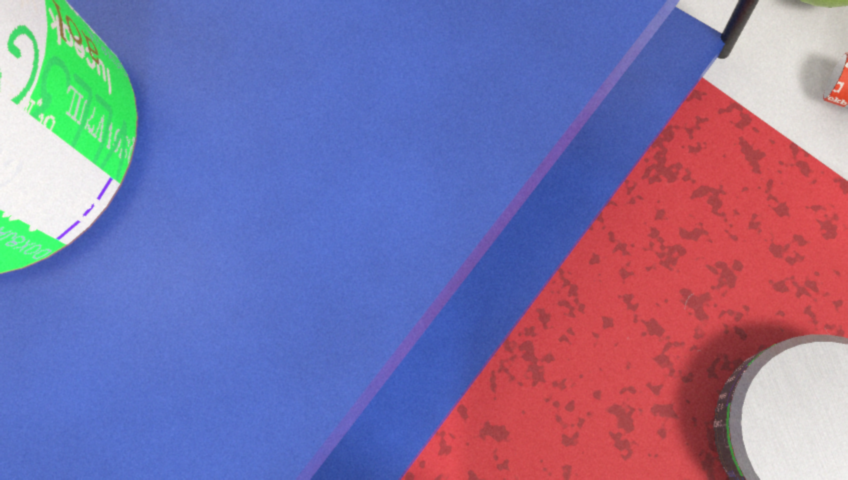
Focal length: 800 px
Q1. Camera distance of the surface at (436, 335), in centimetres?
A1. about 39 centimetres

Q2. Could you estimate how far the surface at (746, 415) is from the camera, in centimetres?
A2. about 34 centimetres

Q3. Which object lies further away from the lens, the surface at (53, 430) or the surface at (465, 312)?
A3. the surface at (465, 312)

Q4. What is the depth value of the surface at (357, 434), in centimetres?
A4. about 38 centimetres

Q5. So how far away from us is the surface at (79, 129) in this picture, in centimetres?
A5. about 18 centimetres

Q6. depth from camera for the surface at (125, 415)
(Unit: centimetres)
A6. about 19 centimetres

Q7. How far is the surface at (436, 335) away from the surface at (79, 129), in centimetres?
A7. about 24 centimetres

